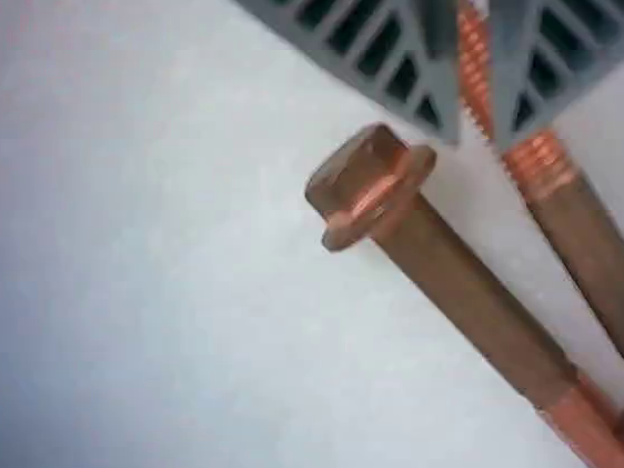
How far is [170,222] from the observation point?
0.574 feet

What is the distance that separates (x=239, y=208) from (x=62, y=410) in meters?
0.084

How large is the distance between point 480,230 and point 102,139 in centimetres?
13.9

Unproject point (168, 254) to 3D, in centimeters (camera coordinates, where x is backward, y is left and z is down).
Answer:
(-17.2, 4.9, 0.7)

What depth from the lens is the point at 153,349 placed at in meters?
0.162

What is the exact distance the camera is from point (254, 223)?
175mm

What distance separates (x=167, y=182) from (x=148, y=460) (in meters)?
0.091

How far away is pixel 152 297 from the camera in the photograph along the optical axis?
0.167 meters

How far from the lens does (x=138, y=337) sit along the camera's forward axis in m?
0.163

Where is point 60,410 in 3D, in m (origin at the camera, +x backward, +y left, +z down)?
(-0.156, 0.078, 0.055)

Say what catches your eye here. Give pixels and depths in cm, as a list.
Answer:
- white sheet (134, 314): 16.5 cm

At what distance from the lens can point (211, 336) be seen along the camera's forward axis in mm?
164

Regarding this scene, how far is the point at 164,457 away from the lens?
0.500 feet

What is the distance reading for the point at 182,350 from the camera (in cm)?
16.2

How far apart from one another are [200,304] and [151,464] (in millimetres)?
50
